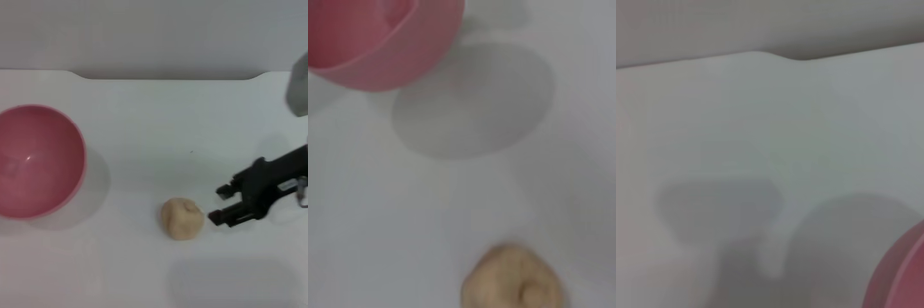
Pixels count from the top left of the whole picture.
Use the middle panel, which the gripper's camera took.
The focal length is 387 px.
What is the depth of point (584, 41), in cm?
37.3
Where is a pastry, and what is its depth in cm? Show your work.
Pixel: (512, 285)
Endpoints: (468, 275), (556, 275)
Apparent span = 556 - 468 = 88 px
True span ≈ 5.7 cm
Distance = focal length · true span / apparent span = 387 · 5.7 / 88 = 25.1 cm
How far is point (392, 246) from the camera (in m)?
0.301
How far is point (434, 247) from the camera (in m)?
0.290
